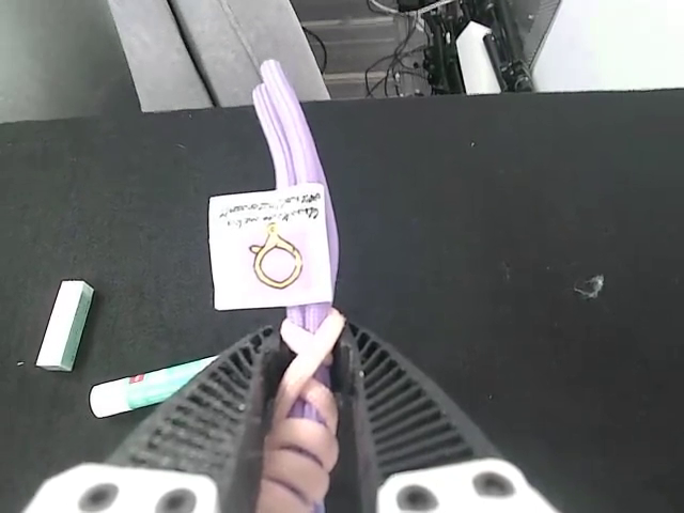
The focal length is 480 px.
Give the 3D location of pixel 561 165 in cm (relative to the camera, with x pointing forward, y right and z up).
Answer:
(37.2, 17.3, 6.4)

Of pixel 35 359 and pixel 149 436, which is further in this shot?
pixel 35 359

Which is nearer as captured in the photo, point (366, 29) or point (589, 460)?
point (589, 460)

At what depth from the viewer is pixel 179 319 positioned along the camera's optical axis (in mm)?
346

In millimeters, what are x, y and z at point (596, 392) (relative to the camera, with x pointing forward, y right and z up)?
(308, 165, -91)

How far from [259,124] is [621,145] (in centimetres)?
28.7

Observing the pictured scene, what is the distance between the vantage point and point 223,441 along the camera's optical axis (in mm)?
92

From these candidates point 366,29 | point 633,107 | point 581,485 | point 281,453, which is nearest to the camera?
point 281,453

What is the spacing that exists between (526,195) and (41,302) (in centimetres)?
36.9

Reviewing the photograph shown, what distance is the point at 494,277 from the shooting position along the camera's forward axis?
0.342 metres

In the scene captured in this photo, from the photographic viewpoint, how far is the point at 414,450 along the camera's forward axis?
90mm

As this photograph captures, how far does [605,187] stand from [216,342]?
1.003 feet

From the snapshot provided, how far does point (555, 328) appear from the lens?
1.067ft

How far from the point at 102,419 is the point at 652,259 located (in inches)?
15.39

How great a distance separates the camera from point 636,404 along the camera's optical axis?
0.997 feet

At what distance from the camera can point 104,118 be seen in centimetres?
42.0

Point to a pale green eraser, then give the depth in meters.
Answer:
(64, 324), 0.336 meters

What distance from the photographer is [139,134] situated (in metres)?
0.411
